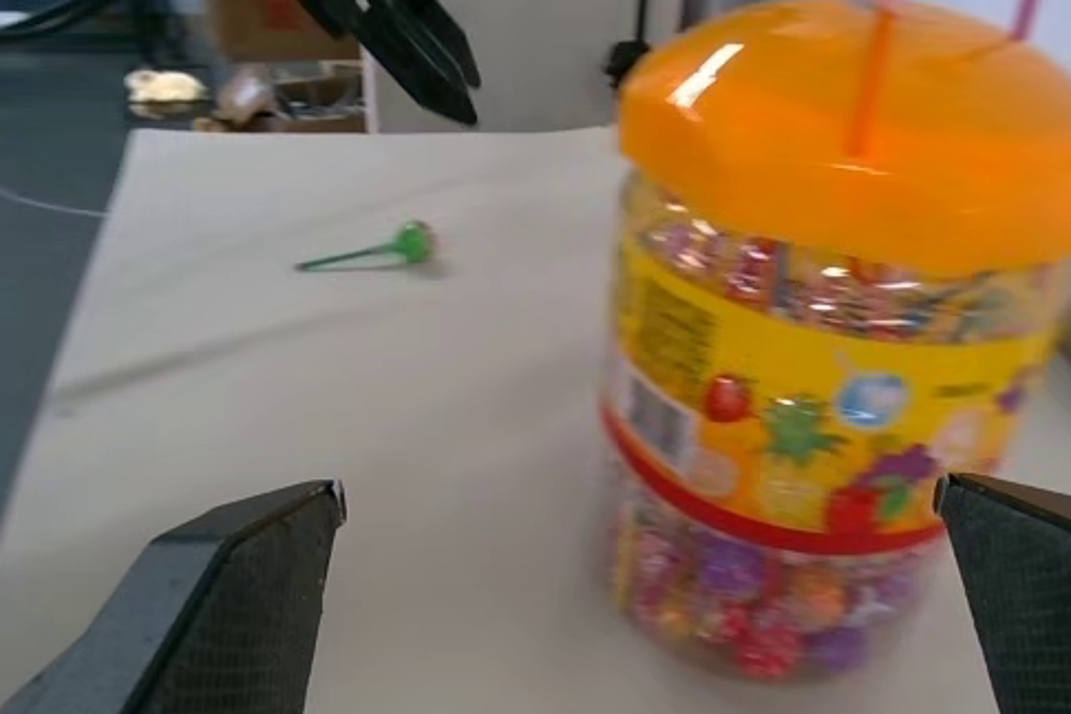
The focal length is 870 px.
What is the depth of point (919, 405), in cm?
21.6
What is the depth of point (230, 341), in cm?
42.2
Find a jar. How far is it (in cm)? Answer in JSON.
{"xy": [835, 323], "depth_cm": 20.8}
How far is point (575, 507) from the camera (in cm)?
34.2
